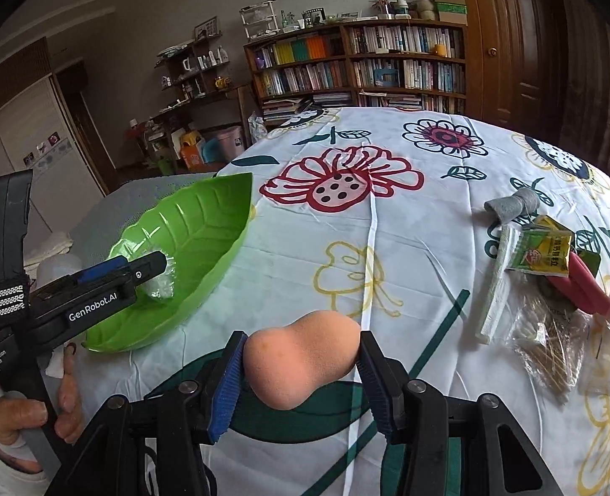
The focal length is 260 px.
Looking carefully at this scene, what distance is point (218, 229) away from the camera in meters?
0.290

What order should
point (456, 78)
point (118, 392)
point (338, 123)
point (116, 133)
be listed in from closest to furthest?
point (118, 392)
point (338, 123)
point (456, 78)
point (116, 133)

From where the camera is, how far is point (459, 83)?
1229mm

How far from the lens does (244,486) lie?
10.9cm

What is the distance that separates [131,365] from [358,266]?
0.229m

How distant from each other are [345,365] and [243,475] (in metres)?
0.113

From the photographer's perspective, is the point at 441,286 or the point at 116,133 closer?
the point at 441,286

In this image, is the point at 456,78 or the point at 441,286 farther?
the point at 456,78

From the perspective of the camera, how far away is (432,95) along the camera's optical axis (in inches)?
54.45

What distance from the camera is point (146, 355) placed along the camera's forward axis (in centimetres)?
18.9

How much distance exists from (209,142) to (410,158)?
2.606m

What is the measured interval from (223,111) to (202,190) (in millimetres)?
2504

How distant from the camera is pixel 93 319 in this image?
10.7 cm

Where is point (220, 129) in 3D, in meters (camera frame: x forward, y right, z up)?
(2.456, -0.892, 1.272)

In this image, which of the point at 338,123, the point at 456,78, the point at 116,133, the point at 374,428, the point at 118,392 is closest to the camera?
the point at 374,428

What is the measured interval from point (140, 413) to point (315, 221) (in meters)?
0.236

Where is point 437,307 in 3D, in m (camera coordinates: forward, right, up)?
(0.174, 0.100, -0.043)

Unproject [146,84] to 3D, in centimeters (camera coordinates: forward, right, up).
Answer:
(229.6, -192.8, 206.8)

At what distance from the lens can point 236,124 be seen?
2.315m

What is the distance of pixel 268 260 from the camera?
244 millimetres

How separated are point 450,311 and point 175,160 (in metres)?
3.033

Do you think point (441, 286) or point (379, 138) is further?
point (379, 138)

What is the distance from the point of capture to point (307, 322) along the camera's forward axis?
0.108 m
